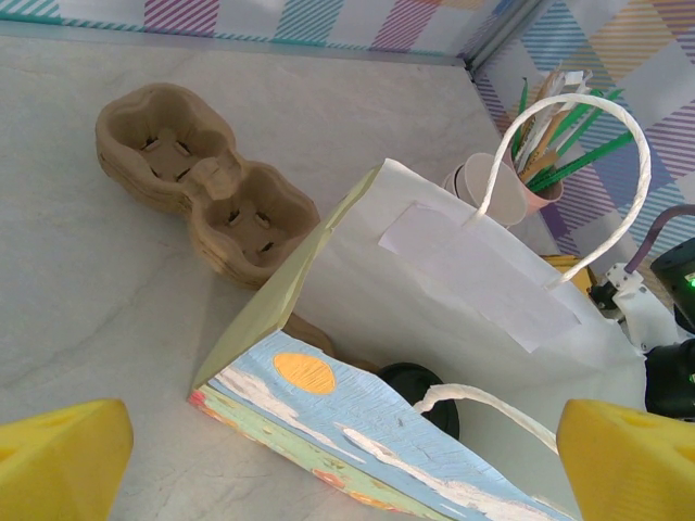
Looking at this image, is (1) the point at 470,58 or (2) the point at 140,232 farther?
(1) the point at 470,58

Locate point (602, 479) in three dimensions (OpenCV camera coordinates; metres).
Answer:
(0.049, 0.041, 0.079)

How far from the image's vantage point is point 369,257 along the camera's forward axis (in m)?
0.29

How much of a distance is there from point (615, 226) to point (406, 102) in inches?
15.71

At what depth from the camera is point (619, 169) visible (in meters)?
0.68

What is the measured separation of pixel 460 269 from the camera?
0.27m

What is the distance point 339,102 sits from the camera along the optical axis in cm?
60.9

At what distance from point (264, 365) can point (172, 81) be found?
0.43m

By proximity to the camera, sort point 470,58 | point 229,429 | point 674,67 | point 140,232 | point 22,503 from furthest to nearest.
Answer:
1. point 470,58
2. point 674,67
3. point 140,232
4. point 229,429
5. point 22,503

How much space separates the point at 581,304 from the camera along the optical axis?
0.846ft

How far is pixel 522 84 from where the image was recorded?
0.78m

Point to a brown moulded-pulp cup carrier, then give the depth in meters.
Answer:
[197, 179], 0.379 meters

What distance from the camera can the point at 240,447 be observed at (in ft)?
1.26

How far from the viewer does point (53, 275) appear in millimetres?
372

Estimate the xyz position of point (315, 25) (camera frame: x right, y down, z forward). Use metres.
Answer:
(-0.038, -0.347, 0.621)

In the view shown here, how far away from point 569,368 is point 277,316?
216 mm

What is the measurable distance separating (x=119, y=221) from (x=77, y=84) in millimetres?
167

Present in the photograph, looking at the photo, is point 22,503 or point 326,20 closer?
point 22,503
